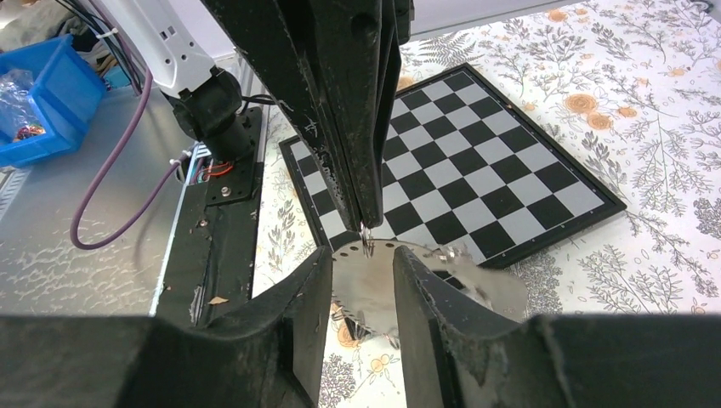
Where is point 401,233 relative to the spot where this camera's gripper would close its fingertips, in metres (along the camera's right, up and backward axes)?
(0.043, -0.010, -0.267)

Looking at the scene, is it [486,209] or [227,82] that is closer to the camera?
[486,209]

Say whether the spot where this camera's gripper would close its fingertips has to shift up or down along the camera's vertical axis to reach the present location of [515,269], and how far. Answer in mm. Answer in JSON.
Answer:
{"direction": "down", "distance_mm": 47}

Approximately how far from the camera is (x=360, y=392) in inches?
13.80

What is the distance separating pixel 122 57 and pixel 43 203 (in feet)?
1.01

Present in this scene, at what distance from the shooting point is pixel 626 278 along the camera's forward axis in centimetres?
36.0

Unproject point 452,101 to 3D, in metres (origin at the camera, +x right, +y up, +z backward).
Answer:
(0.126, 0.152, -0.524)

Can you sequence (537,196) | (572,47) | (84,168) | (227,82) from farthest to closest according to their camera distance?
(84,168), (572,47), (227,82), (537,196)

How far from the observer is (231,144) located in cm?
53.7

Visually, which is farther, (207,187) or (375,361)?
(207,187)

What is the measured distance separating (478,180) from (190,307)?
374mm

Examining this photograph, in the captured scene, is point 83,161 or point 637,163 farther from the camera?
point 83,161

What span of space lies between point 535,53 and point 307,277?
0.61m

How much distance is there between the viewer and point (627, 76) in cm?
51.3

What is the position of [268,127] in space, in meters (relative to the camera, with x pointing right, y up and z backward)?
(-0.158, 0.134, -0.606)

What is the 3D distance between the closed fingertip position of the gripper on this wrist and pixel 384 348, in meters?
0.25

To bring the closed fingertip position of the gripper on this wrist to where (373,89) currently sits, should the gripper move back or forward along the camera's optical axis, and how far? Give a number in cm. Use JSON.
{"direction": "back", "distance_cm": 3.2}

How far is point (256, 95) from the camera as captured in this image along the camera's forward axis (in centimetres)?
63.2

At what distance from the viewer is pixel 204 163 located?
22.97 inches

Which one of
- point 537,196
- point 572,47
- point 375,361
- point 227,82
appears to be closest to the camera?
point 375,361

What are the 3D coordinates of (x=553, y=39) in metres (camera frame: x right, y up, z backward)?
(0.307, 0.273, -0.589)

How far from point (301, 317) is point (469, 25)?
0.72 metres

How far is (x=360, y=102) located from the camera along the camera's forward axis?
0.390 feet

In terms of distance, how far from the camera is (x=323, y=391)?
0.36 metres

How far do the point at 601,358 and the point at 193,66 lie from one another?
49.8 centimetres

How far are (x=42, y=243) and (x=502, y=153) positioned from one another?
67.7cm

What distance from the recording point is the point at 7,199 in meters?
0.63
